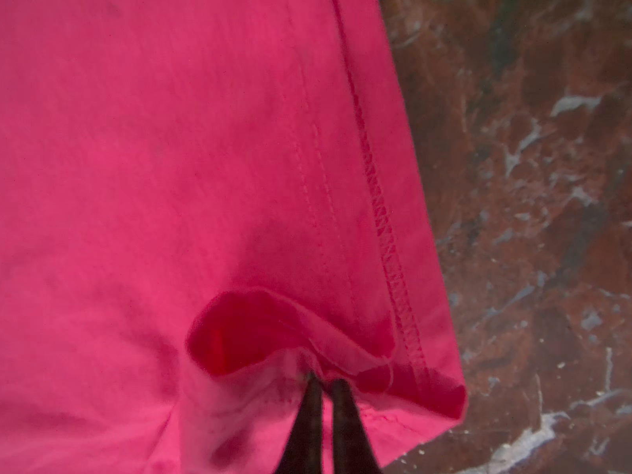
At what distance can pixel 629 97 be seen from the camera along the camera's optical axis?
78 millimetres

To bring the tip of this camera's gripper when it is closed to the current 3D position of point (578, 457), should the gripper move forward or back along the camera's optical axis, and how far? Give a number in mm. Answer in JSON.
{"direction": "forward", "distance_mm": 20}

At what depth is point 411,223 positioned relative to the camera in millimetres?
87

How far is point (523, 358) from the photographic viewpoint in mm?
101

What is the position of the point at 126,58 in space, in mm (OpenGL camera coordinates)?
(-51, 46, -74)

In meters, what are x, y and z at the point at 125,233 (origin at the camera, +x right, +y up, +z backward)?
(-0.060, 0.001, -0.086)

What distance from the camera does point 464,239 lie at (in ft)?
0.294

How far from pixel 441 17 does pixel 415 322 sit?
0.291 feet

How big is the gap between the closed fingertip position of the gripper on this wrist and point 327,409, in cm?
0.7

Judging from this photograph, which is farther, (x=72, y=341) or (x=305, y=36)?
(x=72, y=341)

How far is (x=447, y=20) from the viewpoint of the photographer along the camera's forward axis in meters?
0.074

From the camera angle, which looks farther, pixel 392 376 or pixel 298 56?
pixel 392 376

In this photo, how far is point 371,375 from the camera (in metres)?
0.094

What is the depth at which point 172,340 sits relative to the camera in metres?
0.095

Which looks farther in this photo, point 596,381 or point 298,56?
point 596,381

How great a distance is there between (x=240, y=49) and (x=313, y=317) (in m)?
0.078

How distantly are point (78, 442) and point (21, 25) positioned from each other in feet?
0.424

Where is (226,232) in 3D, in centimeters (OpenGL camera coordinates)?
(-2.8, 0.1, -8.6)

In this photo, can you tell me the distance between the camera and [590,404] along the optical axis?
0.107 metres

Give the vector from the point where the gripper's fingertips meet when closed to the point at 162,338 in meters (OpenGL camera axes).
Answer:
(-0.055, 0.018, 0.000)

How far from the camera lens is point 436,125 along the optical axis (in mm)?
81

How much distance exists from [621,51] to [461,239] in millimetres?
67

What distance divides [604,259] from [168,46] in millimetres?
155

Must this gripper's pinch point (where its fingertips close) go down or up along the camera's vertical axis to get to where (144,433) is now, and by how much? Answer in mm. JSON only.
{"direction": "down", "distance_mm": 20}
